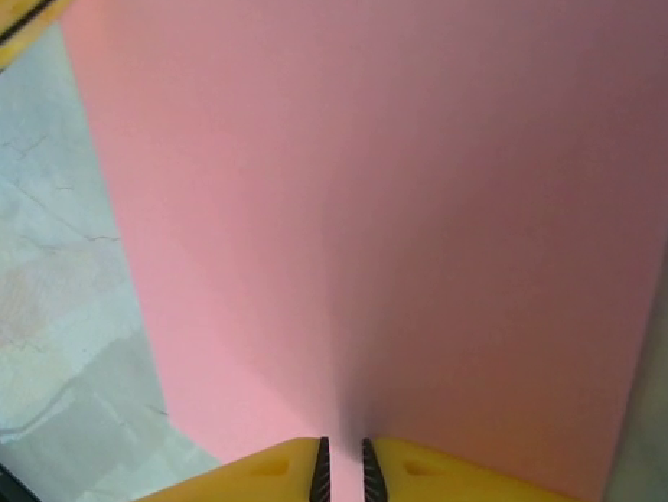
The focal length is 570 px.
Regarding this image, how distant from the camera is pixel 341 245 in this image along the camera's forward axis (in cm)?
7.6

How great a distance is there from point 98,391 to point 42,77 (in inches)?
3.97

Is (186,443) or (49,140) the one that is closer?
(49,140)

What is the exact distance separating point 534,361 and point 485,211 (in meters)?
0.019

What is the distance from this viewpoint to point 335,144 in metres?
0.068

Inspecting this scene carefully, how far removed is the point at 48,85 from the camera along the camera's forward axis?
107mm

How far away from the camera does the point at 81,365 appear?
170mm

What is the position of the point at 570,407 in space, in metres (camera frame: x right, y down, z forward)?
(0.027, 0.018, 0.064)

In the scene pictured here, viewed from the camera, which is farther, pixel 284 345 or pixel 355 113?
pixel 284 345

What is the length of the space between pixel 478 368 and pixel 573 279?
0.062 feet

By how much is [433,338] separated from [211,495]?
0.034 meters

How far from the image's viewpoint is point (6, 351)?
0.734 ft

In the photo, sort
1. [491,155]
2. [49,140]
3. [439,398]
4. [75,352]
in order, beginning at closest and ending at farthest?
[491,155]
[439,398]
[49,140]
[75,352]

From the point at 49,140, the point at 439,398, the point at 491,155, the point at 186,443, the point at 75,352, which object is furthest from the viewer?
the point at 75,352

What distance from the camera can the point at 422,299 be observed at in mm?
71

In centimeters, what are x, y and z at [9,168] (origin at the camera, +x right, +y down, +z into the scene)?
(-7.9, -2.0, 13.8)

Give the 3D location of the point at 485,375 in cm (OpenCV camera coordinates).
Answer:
(1.9, 1.5, 7.0)

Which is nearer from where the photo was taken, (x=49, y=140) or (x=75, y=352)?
(x=49, y=140)

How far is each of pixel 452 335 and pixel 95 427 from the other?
0.532 ft

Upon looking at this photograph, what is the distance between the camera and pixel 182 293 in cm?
10.9

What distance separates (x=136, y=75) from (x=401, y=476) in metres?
0.070

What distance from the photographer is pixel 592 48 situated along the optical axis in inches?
1.82

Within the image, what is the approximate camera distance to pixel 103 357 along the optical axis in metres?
0.155
